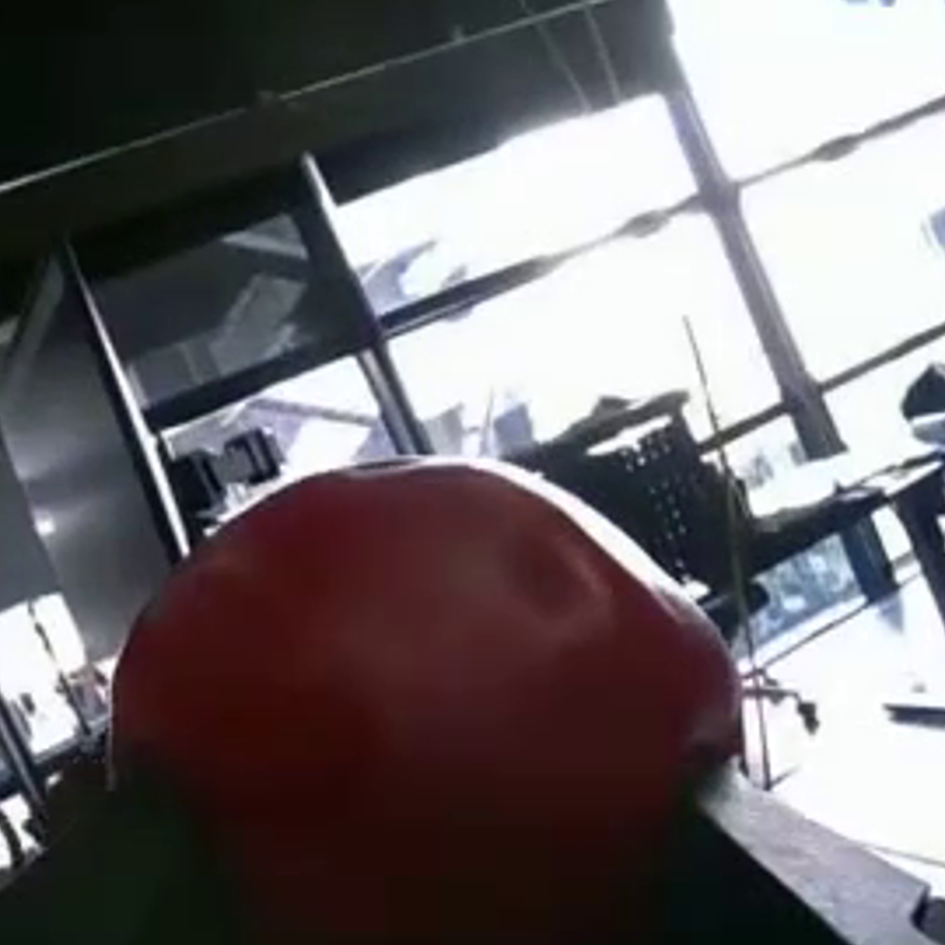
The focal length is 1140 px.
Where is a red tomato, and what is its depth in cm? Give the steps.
Pixel: (425, 694)
Edges: (118, 679), (655, 863)
Apparent size = √((655 - 118)² + (863 - 679)²) = 568 px
True size ≈ 5.0 cm
Distance from the camera = focal length · true size / apparent size = 1140 · 5.0 / 568 = 10.0 cm
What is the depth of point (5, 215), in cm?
322.8
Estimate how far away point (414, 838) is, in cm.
9.3
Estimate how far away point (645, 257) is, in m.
4.009
